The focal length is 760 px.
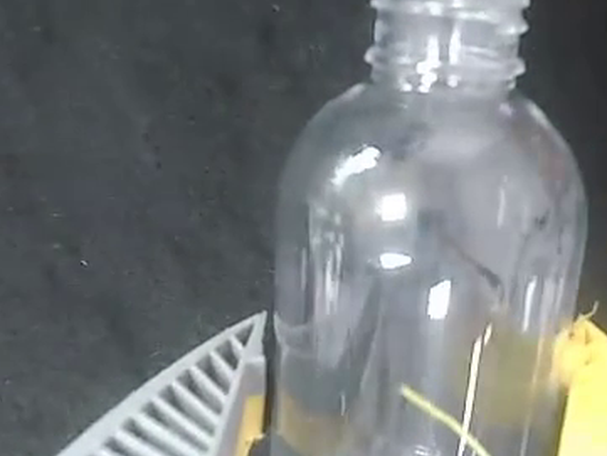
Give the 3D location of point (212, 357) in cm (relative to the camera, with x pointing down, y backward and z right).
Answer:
(2.0, -11.7, -1.4)

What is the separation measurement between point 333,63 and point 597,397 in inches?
3.85

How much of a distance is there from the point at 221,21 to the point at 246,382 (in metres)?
0.093

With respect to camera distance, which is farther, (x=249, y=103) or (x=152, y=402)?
(x=249, y=103)

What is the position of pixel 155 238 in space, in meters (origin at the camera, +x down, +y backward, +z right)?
(0.002, -0.191, -0.036)

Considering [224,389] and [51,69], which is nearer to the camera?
[224,389]

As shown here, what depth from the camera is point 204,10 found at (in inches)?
6.89

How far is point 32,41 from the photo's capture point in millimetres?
183

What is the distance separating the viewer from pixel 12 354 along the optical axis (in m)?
0.205

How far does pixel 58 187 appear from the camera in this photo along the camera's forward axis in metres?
0.191

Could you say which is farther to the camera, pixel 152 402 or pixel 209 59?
pixel 209 59

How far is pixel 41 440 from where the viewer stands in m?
0.211

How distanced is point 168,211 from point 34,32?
0.051 metres

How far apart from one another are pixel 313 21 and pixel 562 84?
57 millimetres

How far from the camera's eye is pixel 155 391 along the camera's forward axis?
108 millimetres

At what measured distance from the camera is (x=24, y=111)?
0.188 metres

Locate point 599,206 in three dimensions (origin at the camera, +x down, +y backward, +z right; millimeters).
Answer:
(-5, -172, 68)

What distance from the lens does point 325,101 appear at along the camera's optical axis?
17.6cm

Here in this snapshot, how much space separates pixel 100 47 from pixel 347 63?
57mm

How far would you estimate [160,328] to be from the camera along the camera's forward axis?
7.74 inches

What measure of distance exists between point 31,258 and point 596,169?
0.139 m
